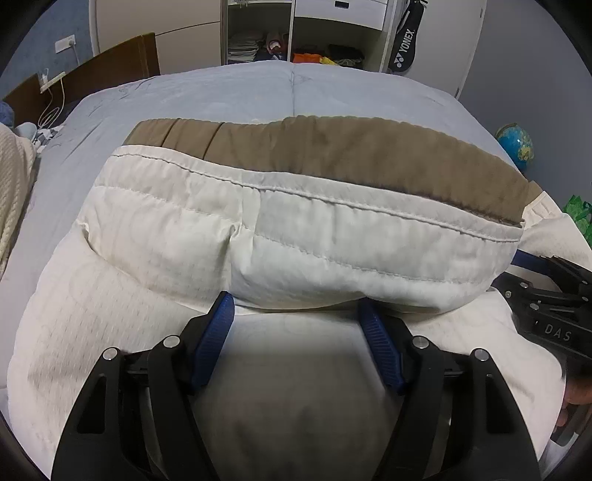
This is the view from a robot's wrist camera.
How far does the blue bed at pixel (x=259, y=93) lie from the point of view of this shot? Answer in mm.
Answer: 389 mm
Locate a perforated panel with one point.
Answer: There isn't a perforated panel in this view.
